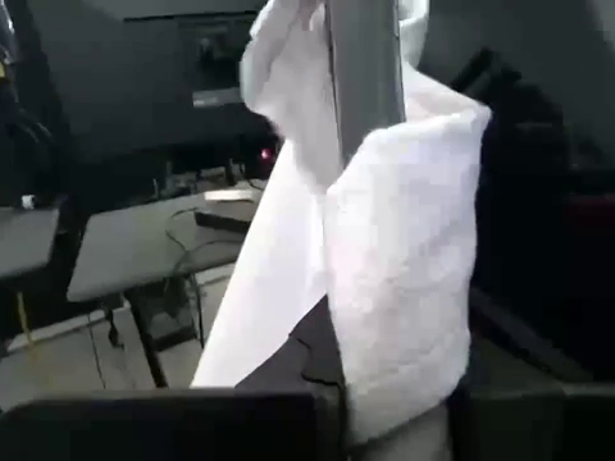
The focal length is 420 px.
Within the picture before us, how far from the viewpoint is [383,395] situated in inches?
2.46

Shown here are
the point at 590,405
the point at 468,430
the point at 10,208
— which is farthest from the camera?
the point at 10,208

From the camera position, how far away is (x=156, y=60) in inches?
33.33

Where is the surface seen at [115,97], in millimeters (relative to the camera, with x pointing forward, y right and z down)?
(848, -382, -266)

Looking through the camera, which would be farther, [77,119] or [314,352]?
[77,119]

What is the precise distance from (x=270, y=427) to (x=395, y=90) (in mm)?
67

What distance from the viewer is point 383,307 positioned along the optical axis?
0.211 feet

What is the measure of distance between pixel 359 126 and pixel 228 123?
2.890 ft

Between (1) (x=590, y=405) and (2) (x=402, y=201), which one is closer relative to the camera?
(1) (x=590, y=405)

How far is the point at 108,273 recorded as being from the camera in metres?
0.745

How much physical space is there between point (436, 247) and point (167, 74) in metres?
0.907

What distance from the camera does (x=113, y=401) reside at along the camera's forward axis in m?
0.035

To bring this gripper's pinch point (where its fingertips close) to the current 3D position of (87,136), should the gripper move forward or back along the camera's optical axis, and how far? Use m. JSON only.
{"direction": "forward", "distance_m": 0.745}

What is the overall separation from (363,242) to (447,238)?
1.5 centimetres

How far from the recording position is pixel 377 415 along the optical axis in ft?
0.208

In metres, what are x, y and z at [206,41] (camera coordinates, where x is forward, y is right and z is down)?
(0.852, -0.203, -0.385)

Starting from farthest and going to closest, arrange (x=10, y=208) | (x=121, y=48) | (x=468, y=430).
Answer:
(x=10, y=208), (x=121, y=48), (x=468, y=430)

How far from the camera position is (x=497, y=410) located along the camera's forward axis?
0.165 ft

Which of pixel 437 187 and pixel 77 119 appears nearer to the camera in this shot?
pixel 437 187

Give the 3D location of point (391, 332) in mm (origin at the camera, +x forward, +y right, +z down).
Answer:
(63, 13, 16)

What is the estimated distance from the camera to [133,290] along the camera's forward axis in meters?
0.693

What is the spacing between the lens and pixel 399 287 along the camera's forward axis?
6.5cm

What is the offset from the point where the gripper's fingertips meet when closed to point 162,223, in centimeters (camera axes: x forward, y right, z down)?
(83.5, -34.0, -3.4)

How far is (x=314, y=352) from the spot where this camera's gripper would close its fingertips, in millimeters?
45
